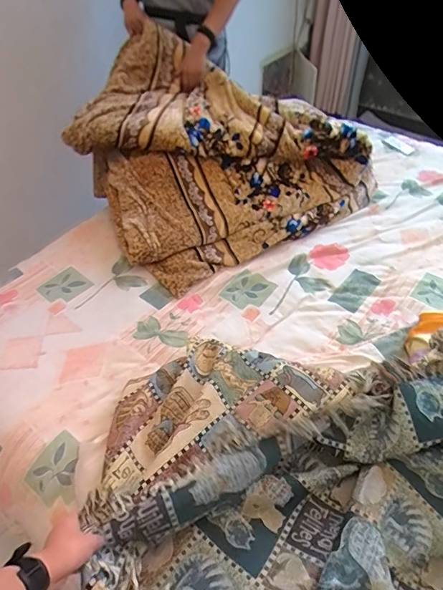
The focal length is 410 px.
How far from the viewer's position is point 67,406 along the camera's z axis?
0.893m

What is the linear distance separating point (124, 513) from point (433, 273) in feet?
3.160

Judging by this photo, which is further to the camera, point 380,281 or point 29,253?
point 29,253

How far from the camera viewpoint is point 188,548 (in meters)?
0.665

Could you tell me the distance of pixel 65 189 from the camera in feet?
4.617

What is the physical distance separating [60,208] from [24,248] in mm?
248

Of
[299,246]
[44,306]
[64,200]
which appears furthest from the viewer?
[64,200]

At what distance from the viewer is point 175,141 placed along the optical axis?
4.071 ft

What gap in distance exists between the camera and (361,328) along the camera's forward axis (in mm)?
1013

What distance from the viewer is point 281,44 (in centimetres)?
239.4

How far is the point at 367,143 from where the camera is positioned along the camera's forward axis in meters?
1.277

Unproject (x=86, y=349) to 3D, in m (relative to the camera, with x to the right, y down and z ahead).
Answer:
(-0.330, 0.132, 0.996)

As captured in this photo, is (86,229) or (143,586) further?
(86,229)

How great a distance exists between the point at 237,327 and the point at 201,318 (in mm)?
96

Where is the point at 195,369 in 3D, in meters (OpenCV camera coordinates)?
(-0.054, 0.154, 0.838)

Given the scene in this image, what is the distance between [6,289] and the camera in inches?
44.34

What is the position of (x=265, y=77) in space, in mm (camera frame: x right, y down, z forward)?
(278, -1371, 2569)

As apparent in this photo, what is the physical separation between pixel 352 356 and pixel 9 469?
76.9 centimetres

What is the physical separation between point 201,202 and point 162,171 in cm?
16.1

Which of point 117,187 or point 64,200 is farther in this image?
point 64,200

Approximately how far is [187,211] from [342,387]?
0.696 metres

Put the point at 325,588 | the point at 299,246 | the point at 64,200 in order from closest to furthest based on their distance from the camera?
the point at 325,588
the point at 299,246
the point at 64,200

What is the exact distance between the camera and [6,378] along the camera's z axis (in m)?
0.948
